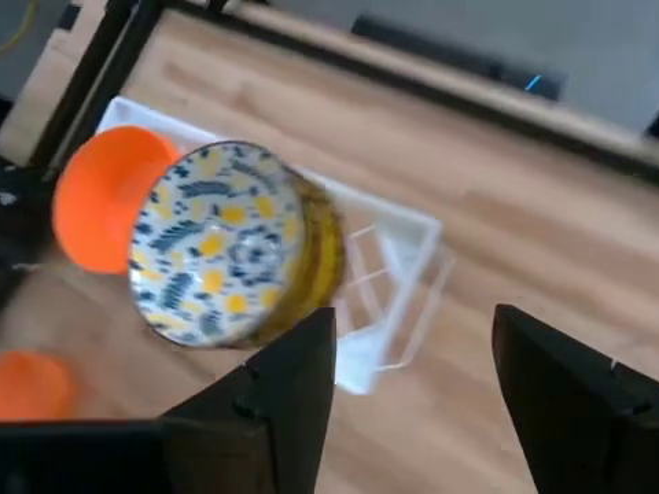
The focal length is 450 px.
How far does the hand need to go straight ahead to be even with the orange bowl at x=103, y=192, in millimetres?
277
How far should the hand move laterally to line up with the orange bowl, in millimetres?
247 left
